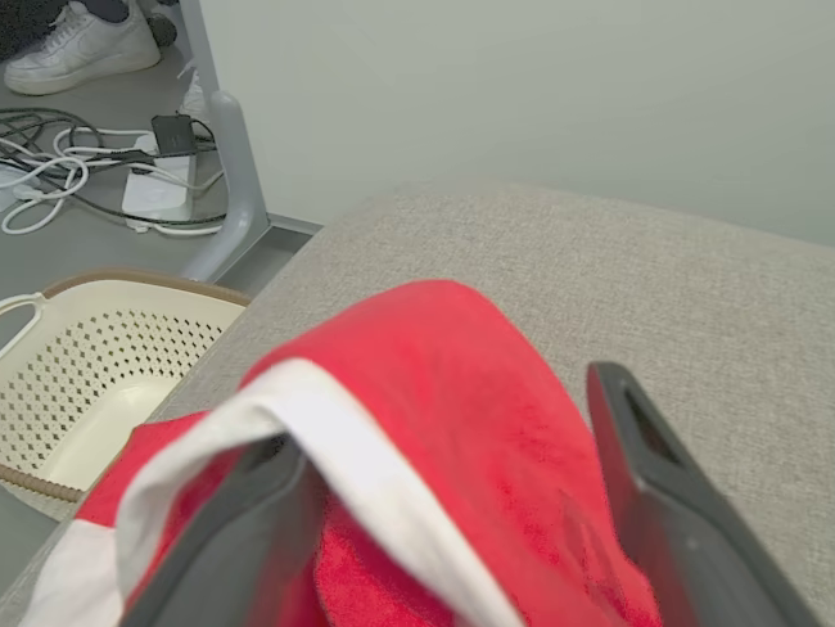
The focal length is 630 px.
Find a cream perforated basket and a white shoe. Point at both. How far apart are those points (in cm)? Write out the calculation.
Cream perforated basket: at (34, 415), depth ≈ 60.1 cm
White shoe: at (91, 49), depth ≈ 123.6 cm
Gap in the image plane ≈ 69.1 cm
Depth gap = 123.6 - 60.1 = 63.5 cm
Straight-line distance = sqrt(gap in the image plane^2 + depth gap^2) = sqrt(69.1^2 + 63.5^2) = 93.8 cm
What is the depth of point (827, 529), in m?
0.219
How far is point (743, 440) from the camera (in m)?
0.247
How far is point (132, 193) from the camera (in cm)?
92.7
